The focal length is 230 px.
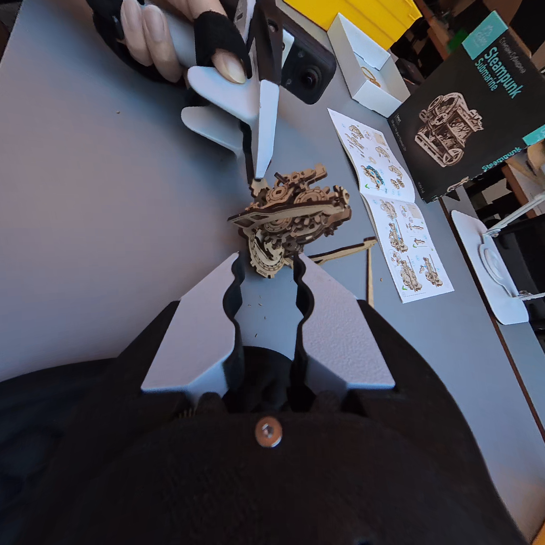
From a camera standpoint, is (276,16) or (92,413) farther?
(276,16)

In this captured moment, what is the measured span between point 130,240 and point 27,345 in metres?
0.07

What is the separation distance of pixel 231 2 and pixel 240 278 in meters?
0.23

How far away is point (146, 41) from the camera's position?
0.16m

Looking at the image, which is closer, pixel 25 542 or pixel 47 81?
pixel 25 542

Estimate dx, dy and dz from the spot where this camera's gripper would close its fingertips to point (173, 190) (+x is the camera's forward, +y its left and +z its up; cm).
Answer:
(2.2, 7.5, 5.0)

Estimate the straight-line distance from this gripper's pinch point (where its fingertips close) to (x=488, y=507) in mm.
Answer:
131

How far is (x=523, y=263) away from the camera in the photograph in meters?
1.04

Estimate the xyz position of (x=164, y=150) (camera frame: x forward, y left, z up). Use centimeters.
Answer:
(18.4, 8.7, 9.8)

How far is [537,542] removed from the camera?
0.759 feet

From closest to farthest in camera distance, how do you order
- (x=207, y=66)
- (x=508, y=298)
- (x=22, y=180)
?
(x=22, y=180) → (x=207, y=66) → (x=508, y=298)

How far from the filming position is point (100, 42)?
0.621ft

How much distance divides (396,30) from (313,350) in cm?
71.2

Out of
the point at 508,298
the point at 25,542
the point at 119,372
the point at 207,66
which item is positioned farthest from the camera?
the point at 508,298

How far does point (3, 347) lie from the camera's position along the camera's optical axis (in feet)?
0.34

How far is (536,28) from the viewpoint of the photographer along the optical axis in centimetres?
127.3

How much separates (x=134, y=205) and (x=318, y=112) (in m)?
0.30

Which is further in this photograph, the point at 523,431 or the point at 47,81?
the point at 523,431

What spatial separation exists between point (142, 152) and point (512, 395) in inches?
20.82

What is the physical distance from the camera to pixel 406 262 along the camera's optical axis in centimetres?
30.5

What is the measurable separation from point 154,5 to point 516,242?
4.903 ft

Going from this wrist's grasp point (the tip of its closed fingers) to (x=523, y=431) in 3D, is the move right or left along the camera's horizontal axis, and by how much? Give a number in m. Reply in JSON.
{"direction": "right", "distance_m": 0.332}

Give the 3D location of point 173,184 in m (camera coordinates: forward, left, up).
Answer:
(0.177, 0.077, 0.068)

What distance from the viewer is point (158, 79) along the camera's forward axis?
0.20 metres

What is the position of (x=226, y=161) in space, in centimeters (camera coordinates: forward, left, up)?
(21.2, 4.3, 10.2)

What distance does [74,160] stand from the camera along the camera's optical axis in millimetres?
148

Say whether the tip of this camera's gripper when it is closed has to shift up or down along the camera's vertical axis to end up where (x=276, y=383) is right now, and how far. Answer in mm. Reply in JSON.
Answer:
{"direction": "down", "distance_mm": 82}
